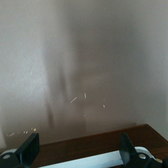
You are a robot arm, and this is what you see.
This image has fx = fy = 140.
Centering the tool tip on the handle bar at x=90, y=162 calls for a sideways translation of 1.4 cm to the right.
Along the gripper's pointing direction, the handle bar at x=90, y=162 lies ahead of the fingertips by 1.5 cm.
